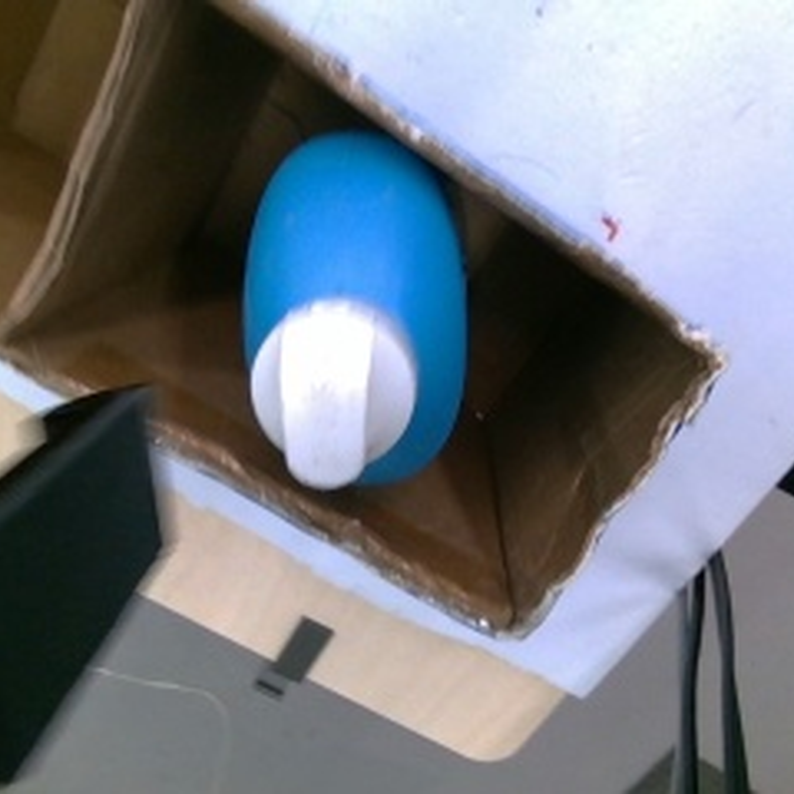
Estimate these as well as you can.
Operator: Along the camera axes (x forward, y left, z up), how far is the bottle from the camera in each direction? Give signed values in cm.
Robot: 14.4, 1.4, 1.8
